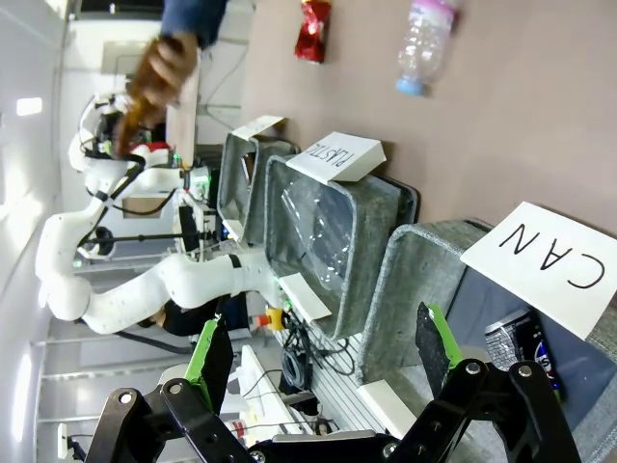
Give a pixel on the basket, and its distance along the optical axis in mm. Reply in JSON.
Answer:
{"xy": [415, 280], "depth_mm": 352}

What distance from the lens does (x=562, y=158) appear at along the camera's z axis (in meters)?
0.237

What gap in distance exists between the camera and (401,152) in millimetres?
433

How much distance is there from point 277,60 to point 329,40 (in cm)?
24.7

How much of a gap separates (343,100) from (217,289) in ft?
1.845

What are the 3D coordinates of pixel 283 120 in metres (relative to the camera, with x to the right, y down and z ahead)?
(-0.041, -0.265, 0.732)

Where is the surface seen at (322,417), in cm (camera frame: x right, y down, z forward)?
(4.9, 44.1, 81.4)

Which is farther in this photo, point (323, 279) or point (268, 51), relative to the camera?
point (268, 51)

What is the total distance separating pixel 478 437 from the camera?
0.956ft

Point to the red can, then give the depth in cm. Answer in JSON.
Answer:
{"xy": [313, 29], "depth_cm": 53.9}

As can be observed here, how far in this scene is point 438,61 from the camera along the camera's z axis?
0.339m

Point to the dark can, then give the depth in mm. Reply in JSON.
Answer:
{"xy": [525, 348], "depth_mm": 268}

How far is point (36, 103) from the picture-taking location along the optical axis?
3.151 meters

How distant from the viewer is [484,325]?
332mm

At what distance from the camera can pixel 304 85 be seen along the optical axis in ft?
2.111

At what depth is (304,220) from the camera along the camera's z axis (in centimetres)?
58.6

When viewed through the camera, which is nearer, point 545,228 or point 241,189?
point 545,228

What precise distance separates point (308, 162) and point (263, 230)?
0.226 metres

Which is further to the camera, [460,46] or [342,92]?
[342,92]

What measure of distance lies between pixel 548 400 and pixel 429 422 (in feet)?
0.119
